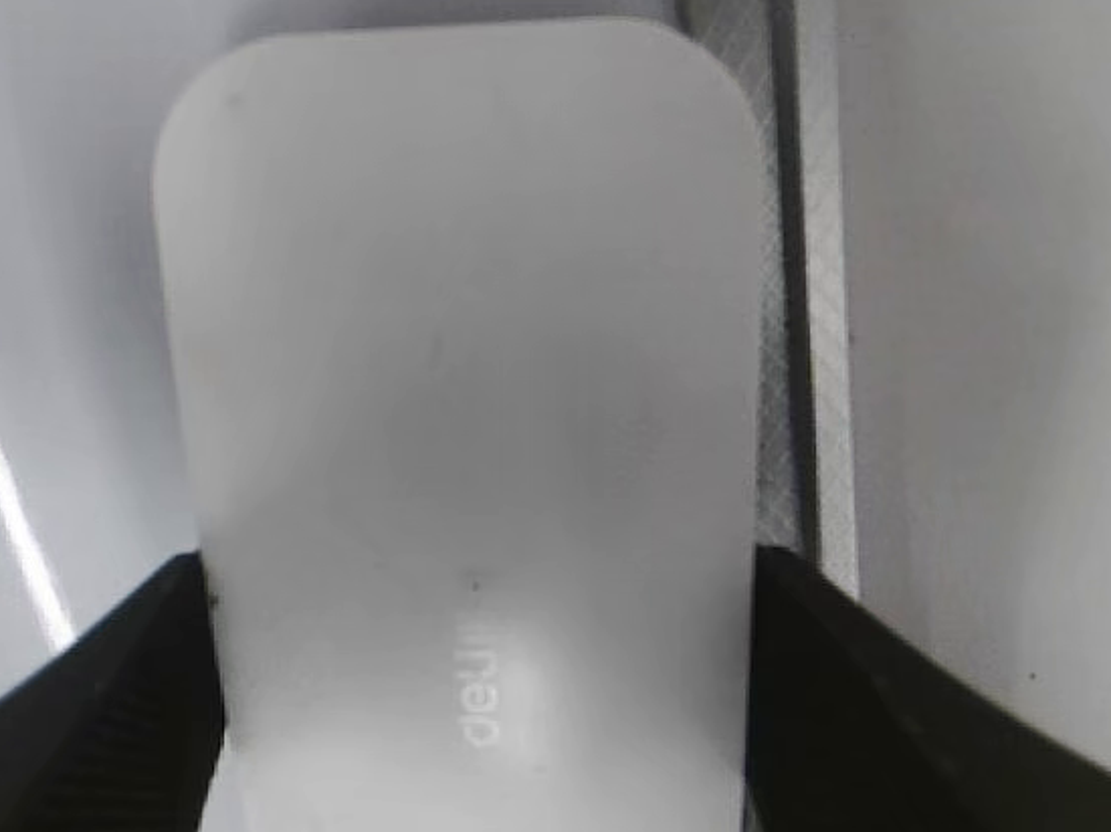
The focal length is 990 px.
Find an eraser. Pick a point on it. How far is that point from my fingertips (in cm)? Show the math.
Where the fingertips would meet: at (477, 617), depth ≈ 12.1 cm
Eraser: at (463, 364), depth ≈ 10.1 cm
Forward = object depth - fingertip depth = 10.1 - 12.1 = -2.0 cm
Right of the fingertips ≈ -0.1 cm
Down from the fingertips ≈ -3.0 cm
Straight-line distance = √(forward² + right² + down²) = √((-2.0)² + (-0.1)² + (-3.0)²) = 3.6 cm
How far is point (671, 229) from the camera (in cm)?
9.7
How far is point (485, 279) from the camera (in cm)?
9.9
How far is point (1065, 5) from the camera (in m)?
0.124
